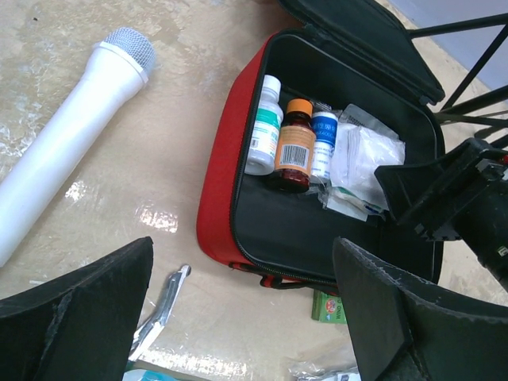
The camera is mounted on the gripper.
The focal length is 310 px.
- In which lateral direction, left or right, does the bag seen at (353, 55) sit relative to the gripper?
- right
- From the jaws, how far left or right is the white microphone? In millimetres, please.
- left: 102 millimetres
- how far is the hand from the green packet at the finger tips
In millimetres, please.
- 231 millimetres
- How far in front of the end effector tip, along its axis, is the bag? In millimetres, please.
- 232 millimetres
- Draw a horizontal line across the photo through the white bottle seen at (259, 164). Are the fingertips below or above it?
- below
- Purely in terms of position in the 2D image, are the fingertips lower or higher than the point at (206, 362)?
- higher
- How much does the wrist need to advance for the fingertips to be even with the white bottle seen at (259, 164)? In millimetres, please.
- 140 millimetres
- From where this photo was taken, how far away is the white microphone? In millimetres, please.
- 249 millimetres
